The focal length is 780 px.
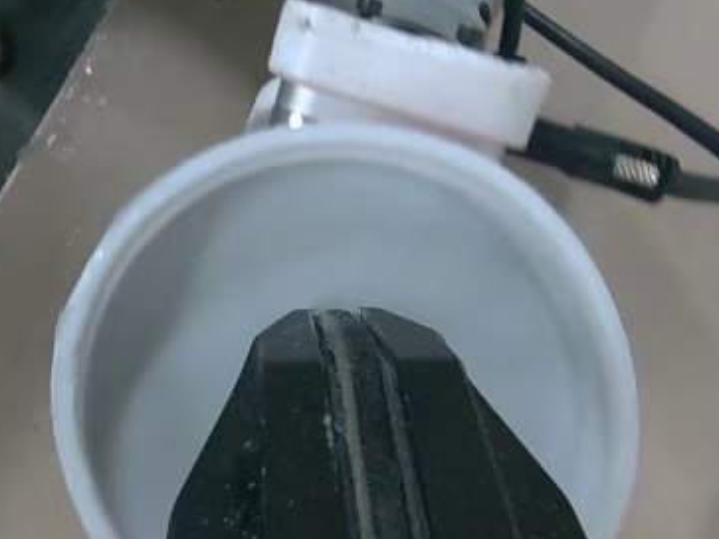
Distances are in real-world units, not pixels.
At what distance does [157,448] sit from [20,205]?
0.547 ft

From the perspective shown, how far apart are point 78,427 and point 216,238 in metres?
0.03

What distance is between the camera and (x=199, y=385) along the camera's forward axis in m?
0.10

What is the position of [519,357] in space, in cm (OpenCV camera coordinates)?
(1.9, 1.1, 9.7)

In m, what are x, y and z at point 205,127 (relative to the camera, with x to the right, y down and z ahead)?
(-0.051, -0.047, 0.251)

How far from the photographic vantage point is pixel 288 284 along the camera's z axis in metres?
0.10

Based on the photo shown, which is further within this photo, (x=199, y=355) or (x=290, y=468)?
(x=199, y=355)

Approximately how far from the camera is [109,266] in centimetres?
8.0

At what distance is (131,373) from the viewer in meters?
0.09

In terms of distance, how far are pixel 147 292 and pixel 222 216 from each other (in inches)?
0.49

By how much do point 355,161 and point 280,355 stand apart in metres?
0.03

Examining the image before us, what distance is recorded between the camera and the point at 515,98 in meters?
0.13

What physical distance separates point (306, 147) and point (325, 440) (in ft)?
0.12

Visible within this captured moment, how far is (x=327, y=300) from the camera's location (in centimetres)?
10.0

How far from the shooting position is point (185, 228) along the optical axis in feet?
0.29

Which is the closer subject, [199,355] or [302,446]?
[302,446]

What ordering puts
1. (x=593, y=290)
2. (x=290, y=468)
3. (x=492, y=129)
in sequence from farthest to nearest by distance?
(x=492, y=129)
(x=593, y=290)
(x=290, y=468)

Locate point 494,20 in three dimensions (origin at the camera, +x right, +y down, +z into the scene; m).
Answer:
(0.035, -0.065, 0.206)

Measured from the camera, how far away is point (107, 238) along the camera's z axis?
0.267 ft

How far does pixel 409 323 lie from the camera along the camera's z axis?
92 millimetres

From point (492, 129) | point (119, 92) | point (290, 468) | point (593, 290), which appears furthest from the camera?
point (119, 92)

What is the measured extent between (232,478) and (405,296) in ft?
0.14

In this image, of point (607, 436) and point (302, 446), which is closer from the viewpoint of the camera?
point (302, 446)
